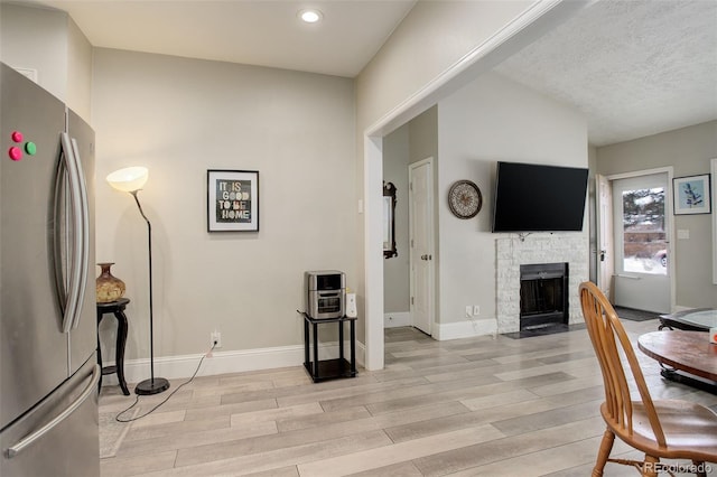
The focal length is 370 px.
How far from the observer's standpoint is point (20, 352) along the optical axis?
3.60 ft

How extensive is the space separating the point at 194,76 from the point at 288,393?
2.87m

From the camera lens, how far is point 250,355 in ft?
11.1

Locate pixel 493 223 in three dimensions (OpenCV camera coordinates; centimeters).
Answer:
(171, -19, 464)

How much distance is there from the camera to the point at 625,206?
6.23 metres

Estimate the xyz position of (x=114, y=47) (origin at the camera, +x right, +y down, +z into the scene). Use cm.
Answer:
(-205, -161, 307)

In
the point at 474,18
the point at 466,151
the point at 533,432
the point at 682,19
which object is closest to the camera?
the point at 474,18

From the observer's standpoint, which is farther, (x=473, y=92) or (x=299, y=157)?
(x=473, y=92)

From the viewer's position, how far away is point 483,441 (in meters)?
2.21

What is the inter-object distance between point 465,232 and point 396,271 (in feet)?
3.66

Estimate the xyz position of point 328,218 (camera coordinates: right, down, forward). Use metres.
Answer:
(-0.30, -0.20, 3.67)

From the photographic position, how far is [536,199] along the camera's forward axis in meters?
4.75

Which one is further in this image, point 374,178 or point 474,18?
point 374,178

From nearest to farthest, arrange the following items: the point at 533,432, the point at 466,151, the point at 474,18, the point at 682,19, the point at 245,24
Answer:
the point at 474,18 < the point at 533,432 < the point at 245,24 < the point at 682,19 < the point at 466,151

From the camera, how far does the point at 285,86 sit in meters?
3.53

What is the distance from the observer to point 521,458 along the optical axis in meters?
2.04

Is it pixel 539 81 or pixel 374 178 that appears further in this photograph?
pixel 539 81

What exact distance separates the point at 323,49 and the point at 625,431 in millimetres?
3221

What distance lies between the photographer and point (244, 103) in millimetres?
3426

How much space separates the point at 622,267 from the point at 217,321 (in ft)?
21.3

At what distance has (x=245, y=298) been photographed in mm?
3408

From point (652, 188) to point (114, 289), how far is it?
7.32 meters

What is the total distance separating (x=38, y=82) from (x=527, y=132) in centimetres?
507
